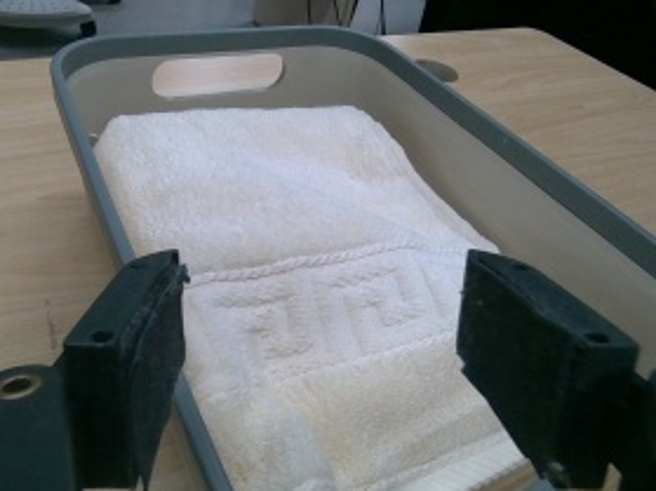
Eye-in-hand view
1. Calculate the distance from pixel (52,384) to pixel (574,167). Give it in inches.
17.9 inches.
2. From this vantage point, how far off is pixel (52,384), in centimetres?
6.1 centimetres.
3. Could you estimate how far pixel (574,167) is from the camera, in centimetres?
44.2 centimetres.
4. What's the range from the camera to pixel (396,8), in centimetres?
183.2 centimetres.
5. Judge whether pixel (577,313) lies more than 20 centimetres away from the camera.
Nope.
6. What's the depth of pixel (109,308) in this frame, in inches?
2.9 inches.
